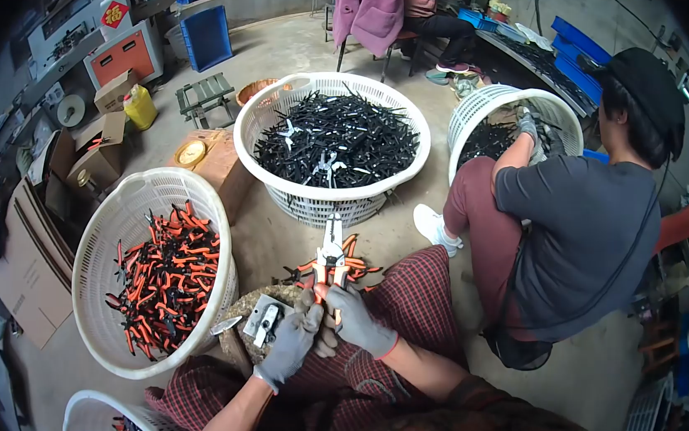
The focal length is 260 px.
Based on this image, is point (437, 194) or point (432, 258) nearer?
point (432, 258)

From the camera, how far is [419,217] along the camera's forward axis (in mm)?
1002

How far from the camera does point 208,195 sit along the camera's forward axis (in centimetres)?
63.7

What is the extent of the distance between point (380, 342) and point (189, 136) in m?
1.04

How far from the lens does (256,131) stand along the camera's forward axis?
91.2 cm

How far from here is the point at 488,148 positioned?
1.00 metres

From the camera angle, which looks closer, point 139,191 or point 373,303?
point 373,303

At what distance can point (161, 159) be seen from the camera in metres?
1.10

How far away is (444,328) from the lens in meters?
0.45

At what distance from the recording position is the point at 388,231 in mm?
998

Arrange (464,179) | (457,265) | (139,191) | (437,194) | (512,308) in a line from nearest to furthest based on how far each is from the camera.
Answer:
(512,308) < (464,179) < (139,191) < (457,265) < (437,194)

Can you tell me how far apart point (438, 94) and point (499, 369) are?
1.67 metres

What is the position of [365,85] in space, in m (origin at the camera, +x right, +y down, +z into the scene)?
(0.085, -0.557, 0.990)

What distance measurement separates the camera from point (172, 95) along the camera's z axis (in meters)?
1.51

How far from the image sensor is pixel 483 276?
0.58 meters

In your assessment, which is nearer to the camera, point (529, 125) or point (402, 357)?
point (402, 357)

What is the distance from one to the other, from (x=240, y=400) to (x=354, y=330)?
195mm

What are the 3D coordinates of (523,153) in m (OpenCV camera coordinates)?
(0.451, -0.168, 0.521)

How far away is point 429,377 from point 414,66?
2.03 metres

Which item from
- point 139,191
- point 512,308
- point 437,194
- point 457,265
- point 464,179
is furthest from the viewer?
point 437,194

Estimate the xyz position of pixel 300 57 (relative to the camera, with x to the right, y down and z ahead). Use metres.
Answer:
(-0.356, -1.275, 1.750)

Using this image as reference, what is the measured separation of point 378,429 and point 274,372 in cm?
16.1

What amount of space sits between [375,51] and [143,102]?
148.8 centimetres
